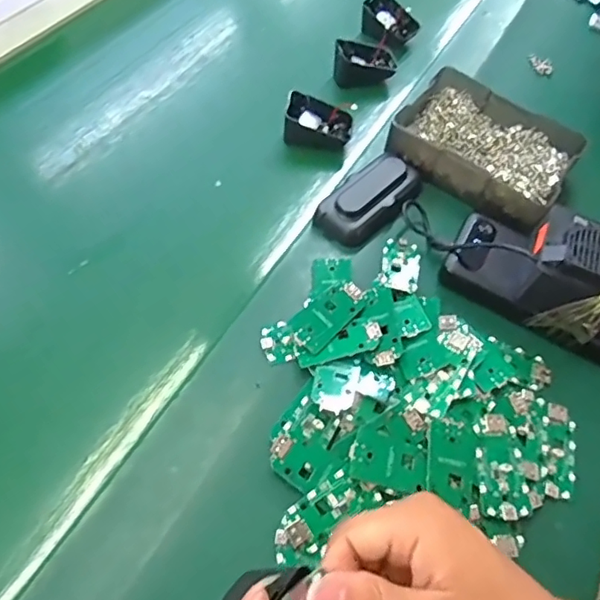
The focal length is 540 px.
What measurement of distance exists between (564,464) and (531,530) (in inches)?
2.12

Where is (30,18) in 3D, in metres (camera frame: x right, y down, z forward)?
(-0.329, -0.344, 0.641)

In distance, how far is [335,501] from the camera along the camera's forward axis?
0.358 m

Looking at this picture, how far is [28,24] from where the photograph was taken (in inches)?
25.11

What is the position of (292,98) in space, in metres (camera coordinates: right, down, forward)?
(-0.007, -0.198, 0.518)

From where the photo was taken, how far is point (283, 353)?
1.342 feet

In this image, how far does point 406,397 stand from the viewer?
39.4 centimetres

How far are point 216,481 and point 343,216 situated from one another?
229 millimetres

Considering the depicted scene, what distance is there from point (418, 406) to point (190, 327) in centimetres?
75.8

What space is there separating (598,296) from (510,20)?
472 mm

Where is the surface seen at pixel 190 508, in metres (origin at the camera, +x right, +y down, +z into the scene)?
(-0.070, 0.132, 0.362)

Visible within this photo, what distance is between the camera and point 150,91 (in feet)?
1.879

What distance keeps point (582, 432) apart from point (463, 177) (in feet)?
0.756

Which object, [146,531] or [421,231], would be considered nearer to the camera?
[146,531]

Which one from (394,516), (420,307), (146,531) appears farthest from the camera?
(420,307)

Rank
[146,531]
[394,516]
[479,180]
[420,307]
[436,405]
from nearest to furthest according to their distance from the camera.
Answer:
[394,516]
[146,531]
[436,405]
[420,307]
[479,180]

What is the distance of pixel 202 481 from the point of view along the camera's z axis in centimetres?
37.0

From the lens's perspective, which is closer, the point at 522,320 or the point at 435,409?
the point at 435,409

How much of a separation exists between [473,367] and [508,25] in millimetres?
513

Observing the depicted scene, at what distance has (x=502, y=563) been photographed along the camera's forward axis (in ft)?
0.852

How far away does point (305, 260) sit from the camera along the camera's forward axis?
46.5 cm

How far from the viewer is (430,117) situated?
1.740 feet
